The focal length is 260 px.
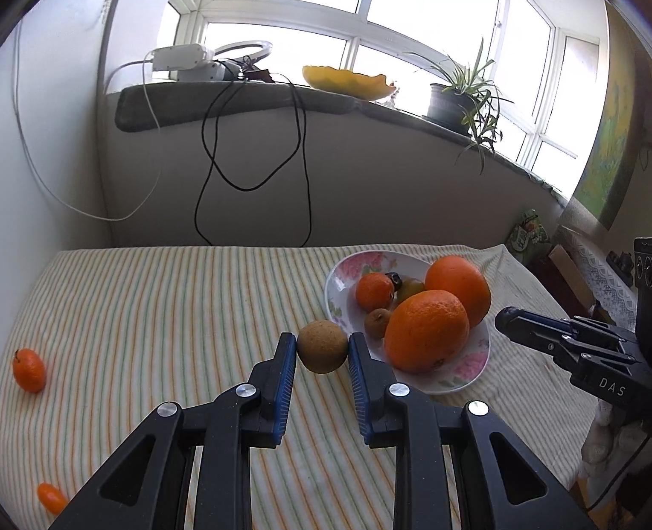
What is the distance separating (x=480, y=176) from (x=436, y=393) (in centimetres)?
63.5

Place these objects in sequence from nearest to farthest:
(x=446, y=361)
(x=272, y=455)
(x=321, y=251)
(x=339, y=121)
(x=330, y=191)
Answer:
(x=272, y=455), (x=446, y=361), (x=321, y=251), (x=339, y=121), (x=330, y=191)

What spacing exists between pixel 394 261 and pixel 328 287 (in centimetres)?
10.6

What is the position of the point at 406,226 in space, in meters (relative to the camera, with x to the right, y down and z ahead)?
(0.197, -0.095, 0.624)

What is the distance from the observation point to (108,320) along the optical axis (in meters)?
0.176

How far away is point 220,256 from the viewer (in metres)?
0.279

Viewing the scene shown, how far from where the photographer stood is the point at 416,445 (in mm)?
53

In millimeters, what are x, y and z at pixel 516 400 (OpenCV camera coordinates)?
(201, 139, 194)

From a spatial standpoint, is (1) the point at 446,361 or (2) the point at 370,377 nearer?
(2) the point at 370,377

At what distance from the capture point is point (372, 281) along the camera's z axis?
0.241 meters

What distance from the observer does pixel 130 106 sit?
0.917 feet

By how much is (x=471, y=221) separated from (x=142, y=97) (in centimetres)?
84.4

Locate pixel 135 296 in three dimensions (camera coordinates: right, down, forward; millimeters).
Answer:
(-185, 29, 205)

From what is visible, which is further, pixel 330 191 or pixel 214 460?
pixel 330 191

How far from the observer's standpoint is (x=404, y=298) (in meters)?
0.265

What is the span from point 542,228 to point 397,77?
0.968 m

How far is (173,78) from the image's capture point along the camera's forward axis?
34.1 cm

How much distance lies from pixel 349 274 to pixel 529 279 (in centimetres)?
40.0

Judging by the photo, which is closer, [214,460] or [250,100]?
[214,460]

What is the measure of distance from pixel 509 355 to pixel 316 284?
0.249 metres

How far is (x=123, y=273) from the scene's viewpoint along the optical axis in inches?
8.75

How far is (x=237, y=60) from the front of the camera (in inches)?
17.31

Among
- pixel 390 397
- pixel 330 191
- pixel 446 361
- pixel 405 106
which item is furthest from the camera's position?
pixel 405 106
